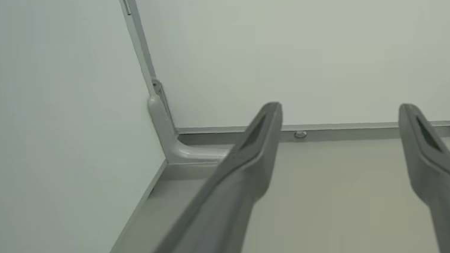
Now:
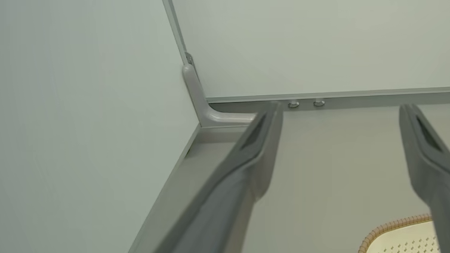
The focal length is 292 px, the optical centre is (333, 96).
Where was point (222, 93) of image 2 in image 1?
[194, 124]
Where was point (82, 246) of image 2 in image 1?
out of view
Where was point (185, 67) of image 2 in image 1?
[151, 98]
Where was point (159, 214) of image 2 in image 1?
out of view
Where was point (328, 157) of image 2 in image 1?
[308, 199]
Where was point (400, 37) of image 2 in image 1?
[387, 70]
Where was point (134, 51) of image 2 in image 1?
[88, 85]
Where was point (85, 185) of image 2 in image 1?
out of view
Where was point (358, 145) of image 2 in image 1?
[341, 184]
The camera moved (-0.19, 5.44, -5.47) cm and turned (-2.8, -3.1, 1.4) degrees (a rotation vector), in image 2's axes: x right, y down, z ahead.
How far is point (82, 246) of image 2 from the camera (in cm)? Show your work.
Same point in image 1: out of view, so can't triangulate
Estimated depth ~ 39.7 cm
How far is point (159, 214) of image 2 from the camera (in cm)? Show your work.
Same point in image 1: out of view, so can't triangulate
Estimated depth ~ 66.7 cm
